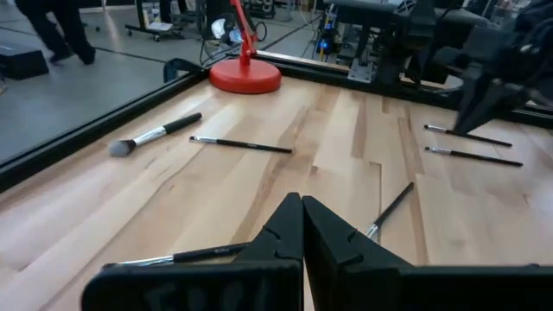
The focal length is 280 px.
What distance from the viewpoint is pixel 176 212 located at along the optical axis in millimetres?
271

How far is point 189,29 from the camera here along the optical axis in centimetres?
404.2

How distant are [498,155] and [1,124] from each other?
253.6cm

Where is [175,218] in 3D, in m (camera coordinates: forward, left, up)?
(0.265, 0.098, -0.057)

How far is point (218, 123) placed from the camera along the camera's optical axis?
425 mm

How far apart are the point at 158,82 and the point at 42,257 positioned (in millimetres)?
2716

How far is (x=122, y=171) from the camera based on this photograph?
12.30 inches

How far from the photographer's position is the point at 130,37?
12.511 ft

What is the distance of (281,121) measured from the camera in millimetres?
455

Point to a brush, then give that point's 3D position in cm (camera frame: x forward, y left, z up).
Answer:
(173, 256), at (22.5, 8.5, -7.9)

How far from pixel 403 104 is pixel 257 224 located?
1.475 feet

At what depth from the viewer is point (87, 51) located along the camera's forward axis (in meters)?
2.761

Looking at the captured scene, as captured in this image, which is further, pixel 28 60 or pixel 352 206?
pixel 28 60

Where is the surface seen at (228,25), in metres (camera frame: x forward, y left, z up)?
(3.087, 0.559, 1.470)

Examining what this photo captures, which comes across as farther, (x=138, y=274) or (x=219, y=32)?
(x=219, y=32)

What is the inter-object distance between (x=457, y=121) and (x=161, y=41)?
4.161m

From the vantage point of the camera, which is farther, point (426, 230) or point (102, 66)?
point (102, 66)

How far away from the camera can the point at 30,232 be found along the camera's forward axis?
23.4 centimetres
